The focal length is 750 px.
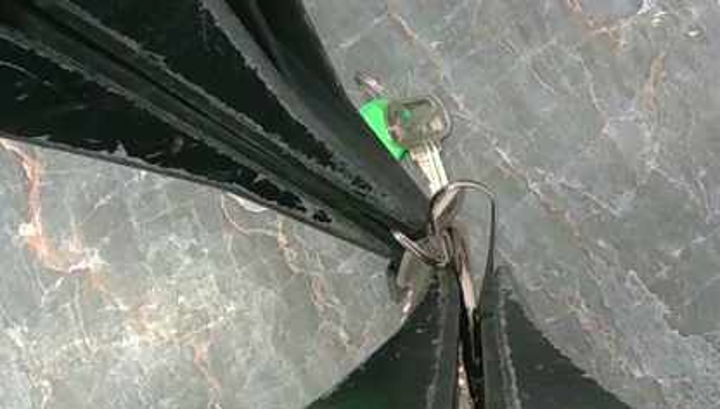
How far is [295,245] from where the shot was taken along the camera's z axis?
283mm

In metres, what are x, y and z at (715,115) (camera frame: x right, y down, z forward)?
(0.138, -0.035, 0.273)

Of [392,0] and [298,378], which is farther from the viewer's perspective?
[392,0]

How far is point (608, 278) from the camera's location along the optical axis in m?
0.261

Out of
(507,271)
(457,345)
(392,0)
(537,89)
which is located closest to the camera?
(457,345)

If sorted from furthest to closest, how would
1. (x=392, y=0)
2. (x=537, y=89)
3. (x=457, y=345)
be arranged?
(x=392, y=0) > (x=537, y=89) > (x=457, y=345)

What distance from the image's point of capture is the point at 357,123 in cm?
14.4

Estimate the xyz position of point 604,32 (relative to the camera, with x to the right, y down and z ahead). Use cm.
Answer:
(9.9, -7.0, 29.1)

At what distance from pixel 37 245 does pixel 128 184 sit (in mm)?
39

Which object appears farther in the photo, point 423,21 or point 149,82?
point 423,21

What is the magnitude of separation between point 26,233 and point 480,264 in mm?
169

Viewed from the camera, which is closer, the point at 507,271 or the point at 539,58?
the point at 507,271

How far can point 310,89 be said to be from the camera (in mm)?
135

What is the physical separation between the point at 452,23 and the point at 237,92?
0.674 feet

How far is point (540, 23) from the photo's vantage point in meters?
0.296

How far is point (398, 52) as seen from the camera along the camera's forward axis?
30.1 centimetres

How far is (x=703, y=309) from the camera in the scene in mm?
252

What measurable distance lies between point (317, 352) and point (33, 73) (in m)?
0.183

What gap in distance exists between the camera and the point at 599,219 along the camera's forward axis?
0.879ft

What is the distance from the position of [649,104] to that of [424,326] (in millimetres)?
206

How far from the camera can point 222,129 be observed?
116mm

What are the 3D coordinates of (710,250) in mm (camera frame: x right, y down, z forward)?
(128, 17, 258)

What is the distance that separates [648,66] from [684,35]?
0.021 metres
